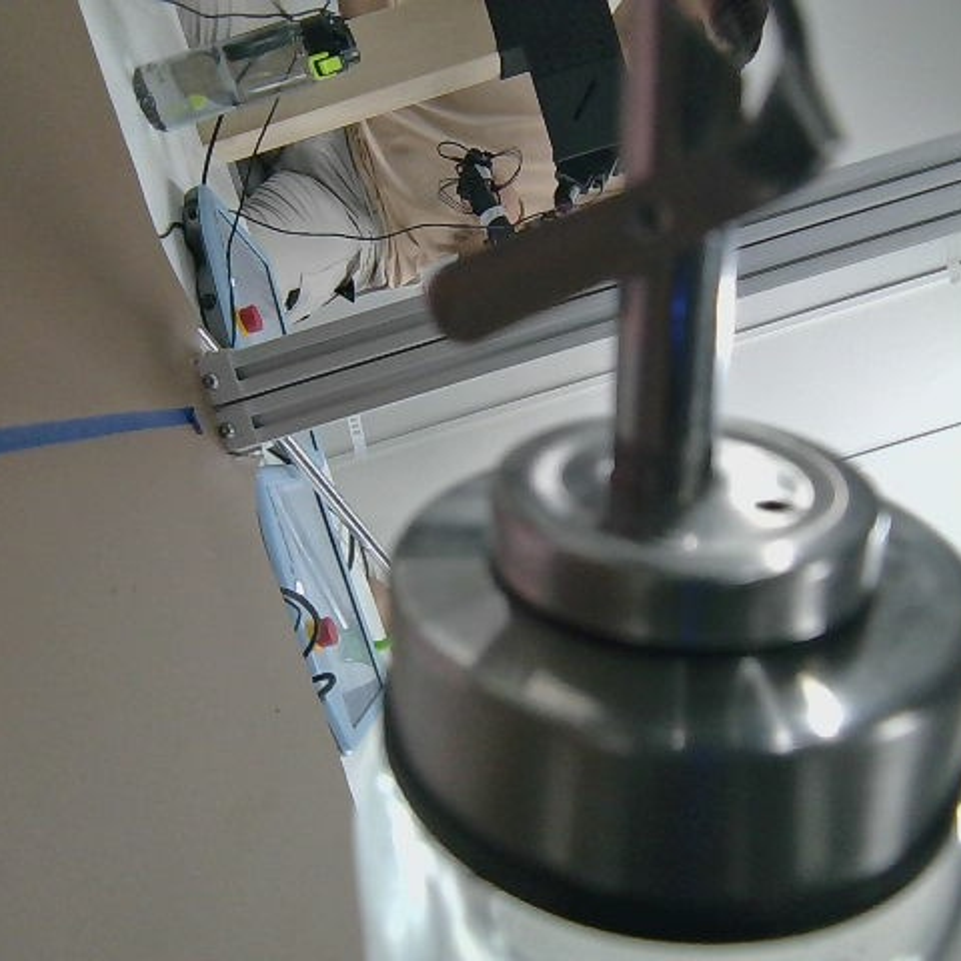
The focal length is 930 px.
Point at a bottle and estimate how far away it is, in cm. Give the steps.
Position in the image: (187, 89)
Endpoints: (141, 104), (350, 34)
Size in pixels = sqrt((350 - 141)^2 + (104 - 34)^2) = 220 px
Actual size ≈ 23.6 cm
Depth = focal length * actual size / size in pixels = 930 * 23.6 / 220 = 99.8 cm
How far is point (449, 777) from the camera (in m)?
0.156
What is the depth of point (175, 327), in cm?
58.3
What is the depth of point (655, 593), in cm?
14.7
